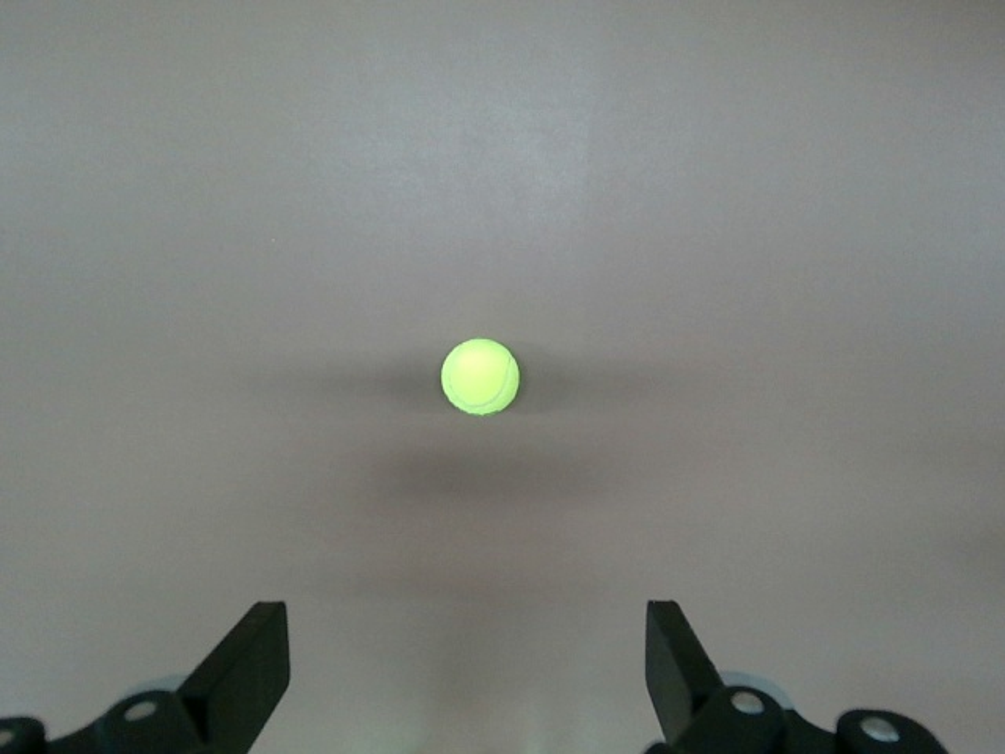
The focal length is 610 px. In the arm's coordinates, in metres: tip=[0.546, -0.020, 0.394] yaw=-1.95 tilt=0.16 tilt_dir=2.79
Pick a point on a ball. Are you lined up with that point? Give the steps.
Ball: pixel (479, 376)
Going straight down, the gripper lands at: (491, 363)
Error right in the image ≈ -0.010 m
Error up in the image ≈ -0.008 m
Image right, in the arm's axes = (cos(yaw), sin(yaw)) = (cos(-1.95), sin(-1.95)) = (-0.370, -0.929)
Image up, in the arm's axes = (-sin(yaw), cos(yaw)) = (0.929, -0.370)
Move = error right · image right + error up · image up = -0.010 · (-0.370, -0.929) + (-0.008) · (0.929, -0.370) = (-0.004, 0.012) m
New position = tip + move = (0.546, -0.020) + (-0.004, 0.012) = (0.542, -0.008) m
Distance to move = √((-0.004)² + 0.012²) = 0.013 m
Lined up (within 0.02 m)? 0.013 < 0.02, so yes
